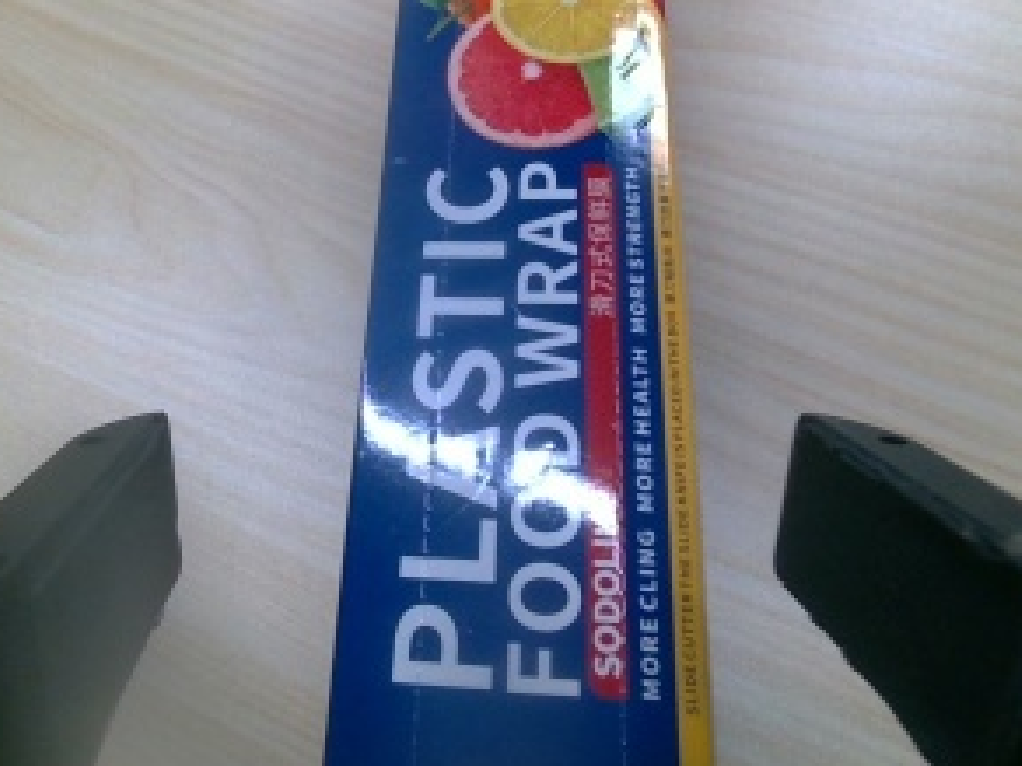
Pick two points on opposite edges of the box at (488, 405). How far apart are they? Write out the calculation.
Actual size ~ 4.9 cm
Opposite edges: (362, 405), (691, 405)
Apparent size = 691 - 362 = 329 px
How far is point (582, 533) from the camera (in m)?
0.106
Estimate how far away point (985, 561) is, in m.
0.066
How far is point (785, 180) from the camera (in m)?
0.188
